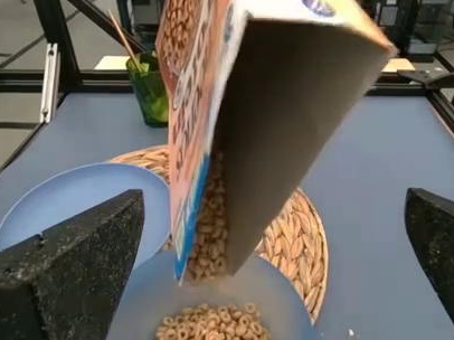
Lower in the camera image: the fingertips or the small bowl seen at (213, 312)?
the small bowl seen at (213, 312)
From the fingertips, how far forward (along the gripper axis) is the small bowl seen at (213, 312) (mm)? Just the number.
159
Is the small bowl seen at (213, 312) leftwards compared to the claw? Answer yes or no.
yes
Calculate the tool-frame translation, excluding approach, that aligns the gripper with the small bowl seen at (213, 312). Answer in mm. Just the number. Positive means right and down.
(-33, 208)
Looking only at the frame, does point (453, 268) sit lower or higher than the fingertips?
lower
